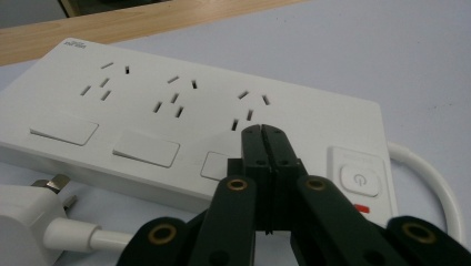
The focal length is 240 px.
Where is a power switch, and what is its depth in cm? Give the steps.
Location: (359, 178)
Endpoints: (340, 177), (377, 184)
Size in pixels = √((377 - 340)² + (184 - 177)²) = 38 px
Real size ≈ 1.8 cm
Distance = focal length · real size / size in pixels = 240 · 1.8 / 38 = 11.4 cm
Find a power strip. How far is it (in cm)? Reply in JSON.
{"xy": [123, 119], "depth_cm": 12.7}
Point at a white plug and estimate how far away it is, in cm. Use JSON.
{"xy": [40, 234], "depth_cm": 9.0}
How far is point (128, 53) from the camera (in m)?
0.159
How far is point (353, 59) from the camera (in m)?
0.215
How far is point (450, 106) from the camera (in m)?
0.186
